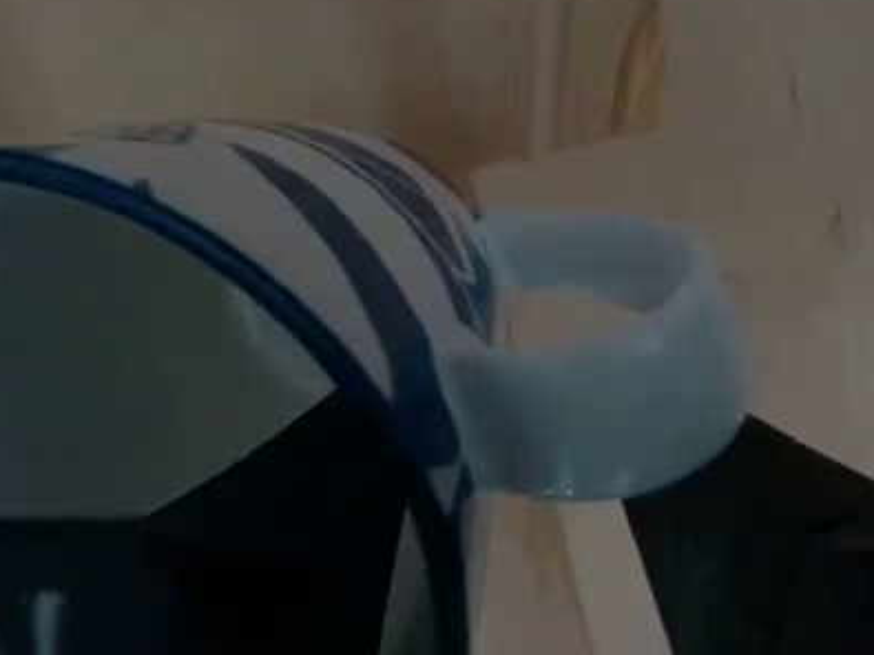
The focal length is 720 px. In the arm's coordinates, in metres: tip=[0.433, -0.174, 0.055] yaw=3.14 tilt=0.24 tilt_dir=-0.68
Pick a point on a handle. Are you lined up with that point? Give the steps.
Handle: pixel (596, 417)
Spot straight below the gripper: (522, 391)
Error right in the image ~ 0.011 m
Error up in the image ~ 0.006 m (as if seen from straight overhead; perspective puts the point's pixel below the landing spot)
Image right, in the arm's axes = (cos(yaw), sin(yaw)) = (cos(3.14), sin(3.14)) = (-1.000, 0.002)
Image up, in the arm's axes = (-sin(yaw), cos(yaw)) = (-0.002, -1.000)
Move = error right * image right + error up * image up = 0.011 * (-1.000, 0.002) + 0.006 * (-0.002, -1.000) = (-0.011, -0.006) m
Goal = tip + move = (0.433, -0.174) + (-0.011, -0.006) = (0.422, -0.180) m
Distance to move = sqrt((-0.011)**2 + (-0.006)**2) = 0.013 m
Lined up (within 0.02 m)? 0.013 < 0.02, so yes
